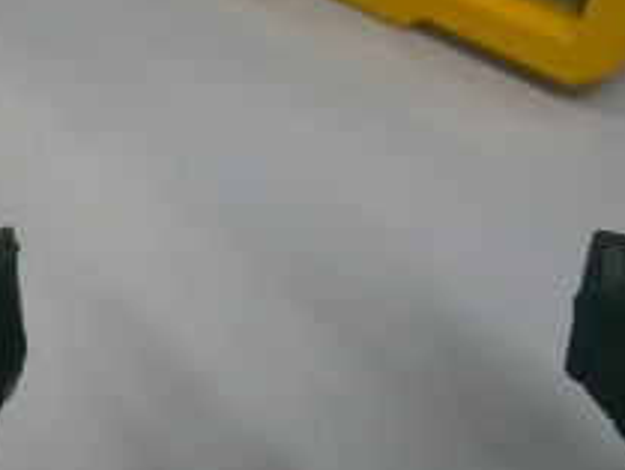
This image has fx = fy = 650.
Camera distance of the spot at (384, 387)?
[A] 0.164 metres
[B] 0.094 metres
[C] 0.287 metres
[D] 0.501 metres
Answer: A
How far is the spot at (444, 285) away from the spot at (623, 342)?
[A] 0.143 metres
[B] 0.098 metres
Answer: B
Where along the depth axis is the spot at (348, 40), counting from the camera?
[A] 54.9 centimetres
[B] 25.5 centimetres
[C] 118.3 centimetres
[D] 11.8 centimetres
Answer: B
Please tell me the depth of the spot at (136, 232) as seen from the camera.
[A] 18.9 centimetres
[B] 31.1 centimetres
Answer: A
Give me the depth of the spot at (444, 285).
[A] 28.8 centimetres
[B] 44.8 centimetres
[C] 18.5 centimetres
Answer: C
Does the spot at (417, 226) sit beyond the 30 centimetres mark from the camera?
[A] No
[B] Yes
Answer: A
